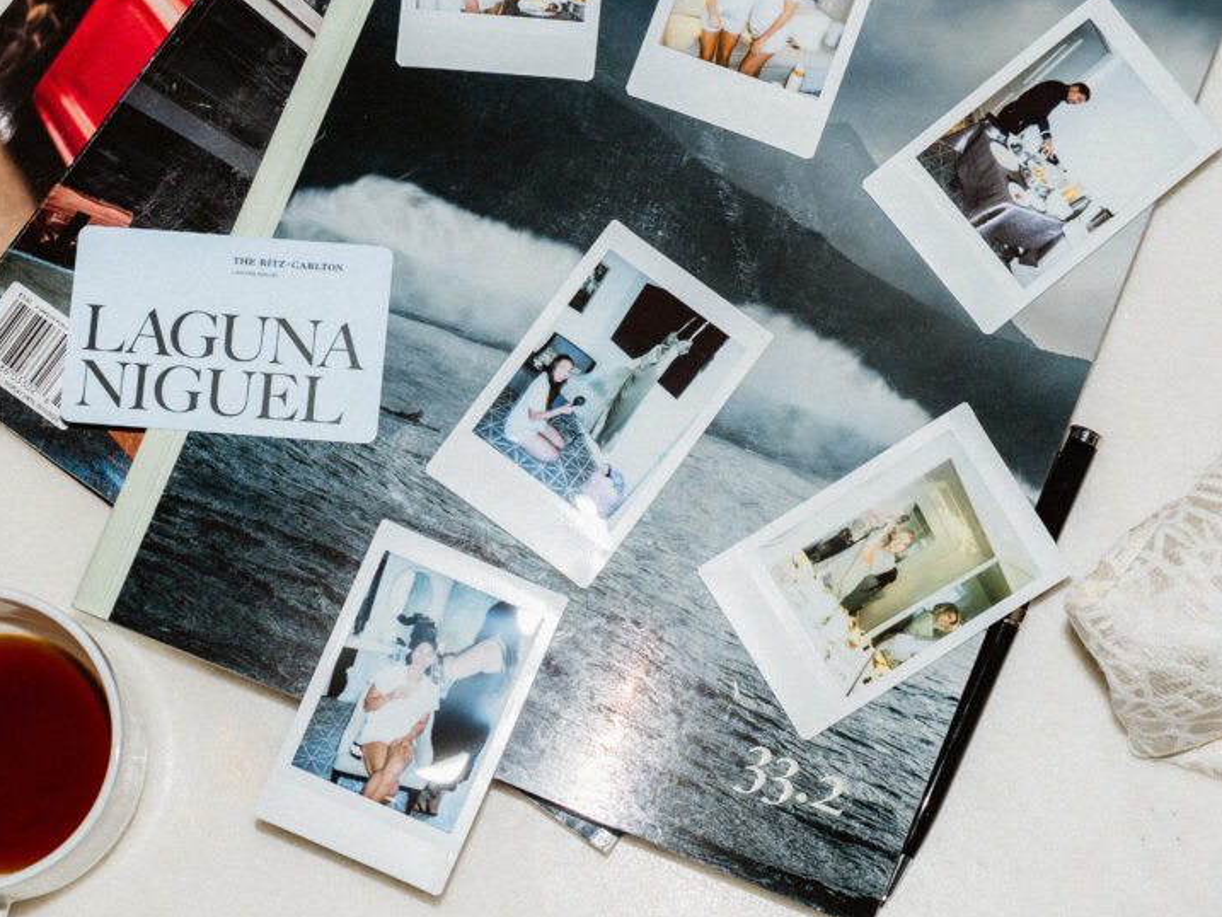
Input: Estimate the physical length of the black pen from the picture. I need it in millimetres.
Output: I'd guess 139 mm.
